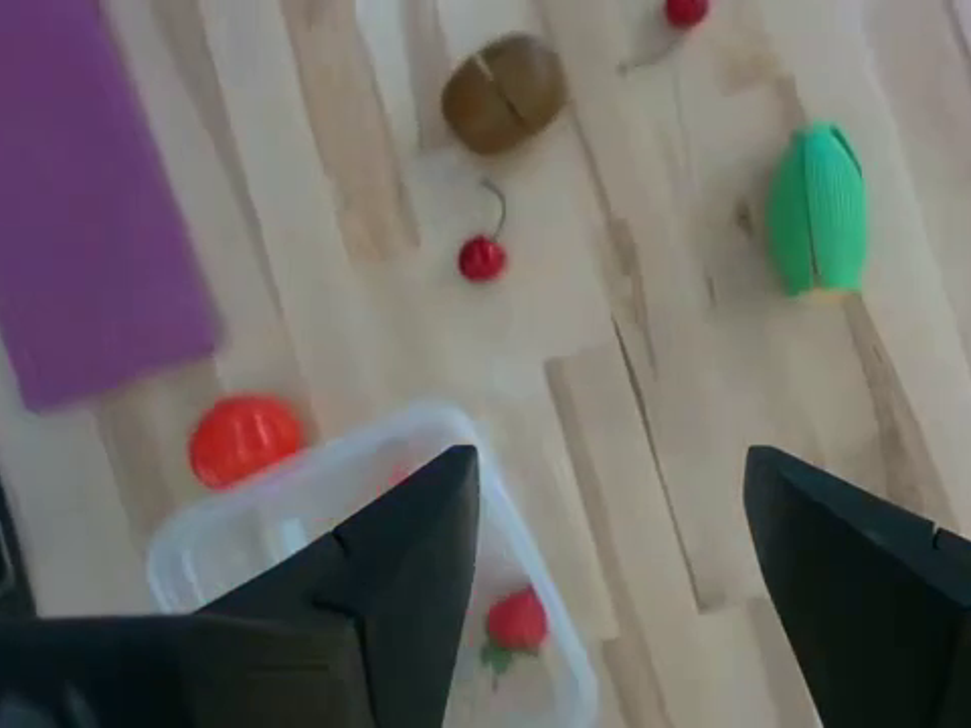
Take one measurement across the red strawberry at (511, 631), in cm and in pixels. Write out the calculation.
True size ≈ 3.2 cm
Edges: (494, 607), (528, 655)
Size in the image = sqrt((528 - 494)^2 + (655 - 607)^2) = 59 px
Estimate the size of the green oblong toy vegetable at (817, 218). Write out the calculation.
True size ≈ 8.5 cm
Edges: (817, 124), (817, 290)
Size in the image = 290 - 124 = 166 px
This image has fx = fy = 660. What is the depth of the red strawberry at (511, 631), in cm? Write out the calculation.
Distance from the camera = focal length * true size / size in the image = 660 * 3.2 / 59 = 35.8 cm
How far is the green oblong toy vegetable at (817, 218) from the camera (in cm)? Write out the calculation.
Distance from the camera = focal length * true size / size in the image = 660 * 8.5 / 166 = 33.8 cm
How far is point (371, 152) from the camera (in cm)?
37.3
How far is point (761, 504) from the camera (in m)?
0.103
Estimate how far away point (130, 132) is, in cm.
37.4
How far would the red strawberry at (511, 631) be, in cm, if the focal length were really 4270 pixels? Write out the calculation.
Distance from the camera = focal length * true size / size in the image = 4270 * 3.2 / 59 = 231.6 cm
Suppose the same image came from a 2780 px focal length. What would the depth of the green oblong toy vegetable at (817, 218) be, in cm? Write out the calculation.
Distance from the camera = focal length * true size / size in the image = 2780 * 8.5 / 166 = 142.3 cm
